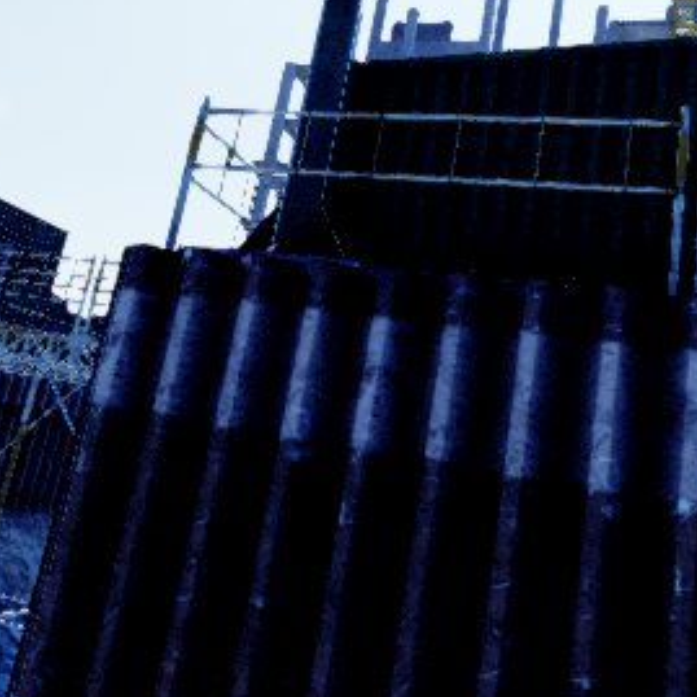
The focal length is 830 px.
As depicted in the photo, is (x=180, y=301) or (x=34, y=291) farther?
(x=34, y=291)

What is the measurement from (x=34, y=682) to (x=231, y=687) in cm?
144

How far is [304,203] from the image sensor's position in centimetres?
681

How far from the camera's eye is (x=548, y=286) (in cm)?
531

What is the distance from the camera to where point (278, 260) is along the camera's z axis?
19.8ft

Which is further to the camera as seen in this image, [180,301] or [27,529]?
[27,529]

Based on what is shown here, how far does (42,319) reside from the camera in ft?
93.6

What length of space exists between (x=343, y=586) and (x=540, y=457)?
1453 millimetres

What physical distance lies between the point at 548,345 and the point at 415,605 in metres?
1.76

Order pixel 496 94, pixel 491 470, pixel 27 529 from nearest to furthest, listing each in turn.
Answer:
pixel 491 470
pixel 496 94
pixel 27 529

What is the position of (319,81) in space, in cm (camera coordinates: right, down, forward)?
(-25, -233, 695)

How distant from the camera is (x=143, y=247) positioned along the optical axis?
6333 millimetres

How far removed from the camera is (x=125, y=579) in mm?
5856

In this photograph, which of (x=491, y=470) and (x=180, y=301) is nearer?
(x=491, y=470)

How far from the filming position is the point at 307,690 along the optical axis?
534 cm

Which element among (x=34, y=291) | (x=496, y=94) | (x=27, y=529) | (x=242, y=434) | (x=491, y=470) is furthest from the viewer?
(x=34, y=291)

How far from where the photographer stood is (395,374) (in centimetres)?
559

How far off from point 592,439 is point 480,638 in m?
1.32

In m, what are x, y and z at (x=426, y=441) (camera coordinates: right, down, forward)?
(0.50, 0.56, 5.37)

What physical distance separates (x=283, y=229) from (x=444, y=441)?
2427mm

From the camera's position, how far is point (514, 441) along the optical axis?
518 cm

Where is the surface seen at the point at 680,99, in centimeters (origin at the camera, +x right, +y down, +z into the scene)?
(278, -209, 664)

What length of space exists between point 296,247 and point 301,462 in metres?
1.92
